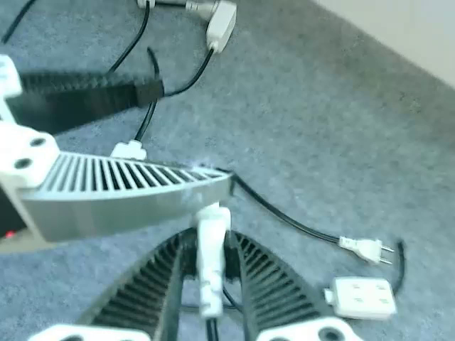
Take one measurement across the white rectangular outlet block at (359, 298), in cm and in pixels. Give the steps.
Physical span ≈ 3.3 cm
Endpoints: (359, 318), (361, 277)
Span in pixels = sqrt((361 - 359)^2 + (318 - 277)^2) = 41 px
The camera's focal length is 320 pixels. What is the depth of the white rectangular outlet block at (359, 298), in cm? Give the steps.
Distance from the camera = focal length * physical span / span in pixels = 320 * 3.3 / 41 = 25.8 cm
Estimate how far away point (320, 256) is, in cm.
30.3
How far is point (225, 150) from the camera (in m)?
0.33
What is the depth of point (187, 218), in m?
0.29
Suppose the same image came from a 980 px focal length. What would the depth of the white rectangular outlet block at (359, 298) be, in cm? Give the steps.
Distance from the camera = focal length * physical span / span in pixels = 980 * 3.3 / 41 = 78.9 cm
